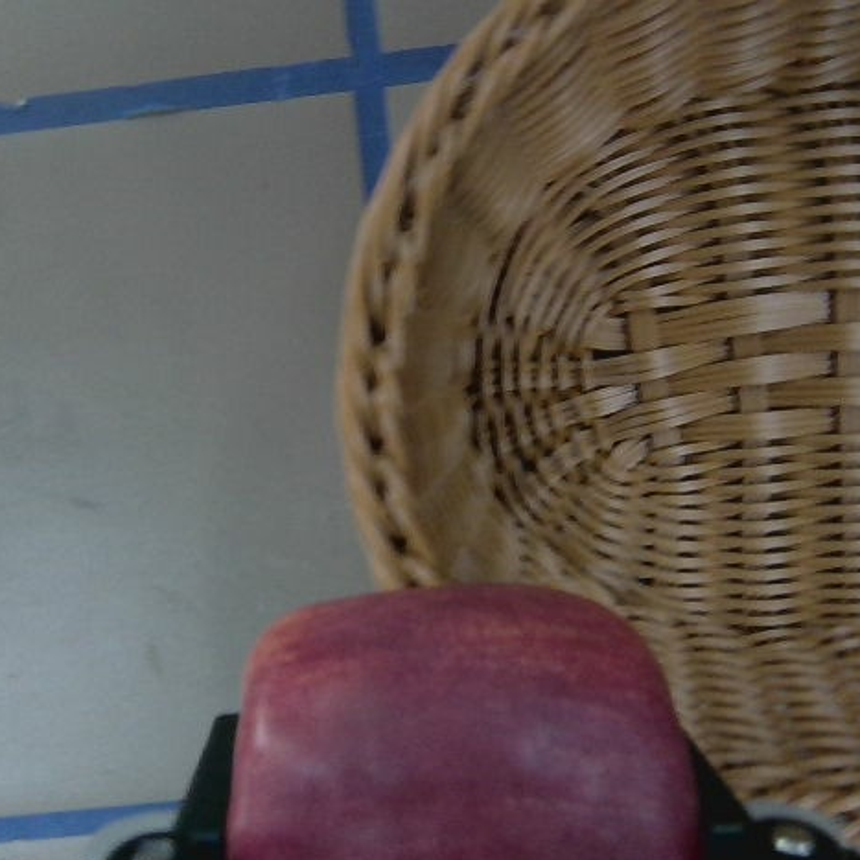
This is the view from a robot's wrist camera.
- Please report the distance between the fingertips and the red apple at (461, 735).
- 1.9 inches
